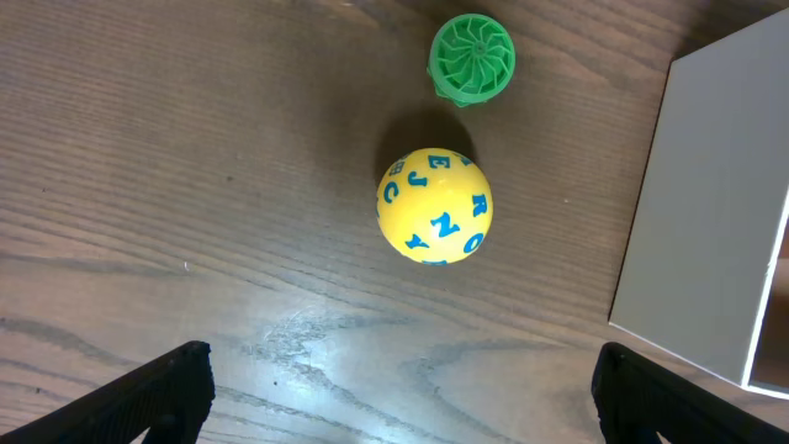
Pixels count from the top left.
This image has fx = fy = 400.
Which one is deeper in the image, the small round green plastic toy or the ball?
small round green plastic toy
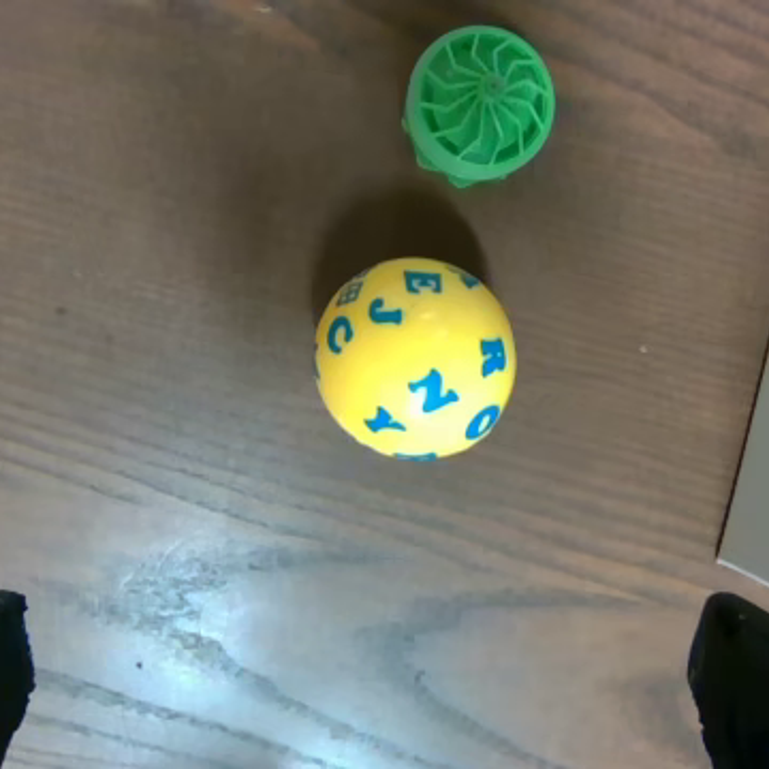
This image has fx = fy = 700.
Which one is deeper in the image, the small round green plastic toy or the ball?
small round green plastic toy
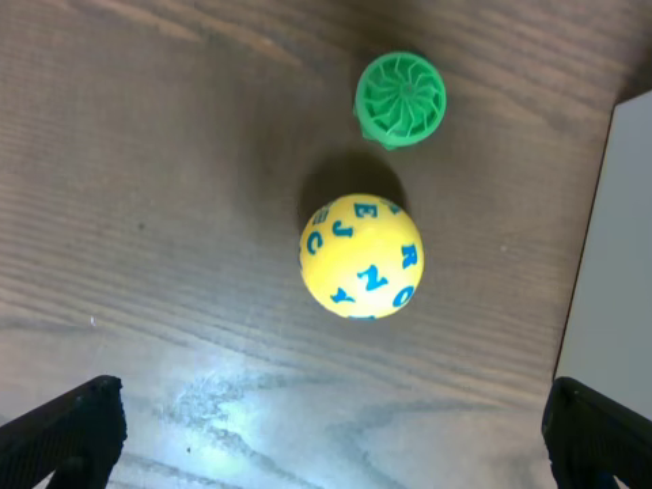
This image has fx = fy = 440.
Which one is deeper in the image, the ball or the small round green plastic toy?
small round green plastic toy
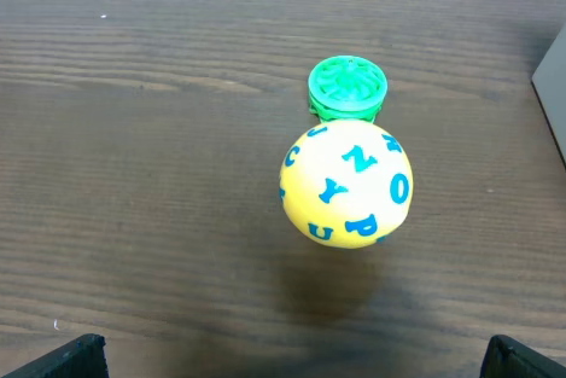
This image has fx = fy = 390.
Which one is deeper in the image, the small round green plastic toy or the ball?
small round green plastic toy
